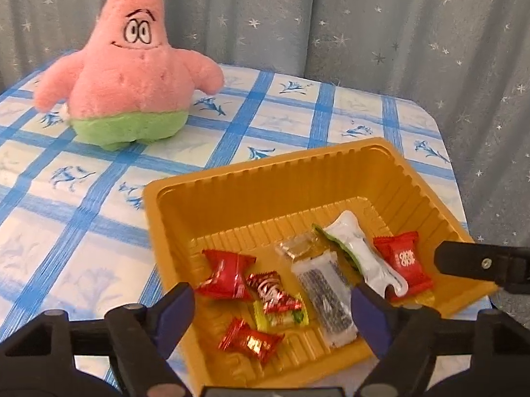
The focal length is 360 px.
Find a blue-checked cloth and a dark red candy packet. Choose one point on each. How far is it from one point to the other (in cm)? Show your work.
Blue-checked cloth: pixel (19, 219), depth ≈ 35.0 cm
Dark red candy packet: pixel (227, 280), depth ≈ 29.7 cm
Gap across the image ≈ 26.3 cm
Depth gap = 35.0 - 29.7 = 5.3 cm
Straight-line distance = sqrt(gap across the image^2 + depth gap^2) = sqrt(26.3^2 + 5.3^2) = 26.8 cm
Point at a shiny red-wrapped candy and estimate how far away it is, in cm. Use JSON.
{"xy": [240, 337], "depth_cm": 28.0}
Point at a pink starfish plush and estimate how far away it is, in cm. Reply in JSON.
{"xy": [127, 87], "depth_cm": 37.2}
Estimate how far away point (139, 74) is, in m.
0.374
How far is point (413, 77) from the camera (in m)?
0.661
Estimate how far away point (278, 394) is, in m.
0.060
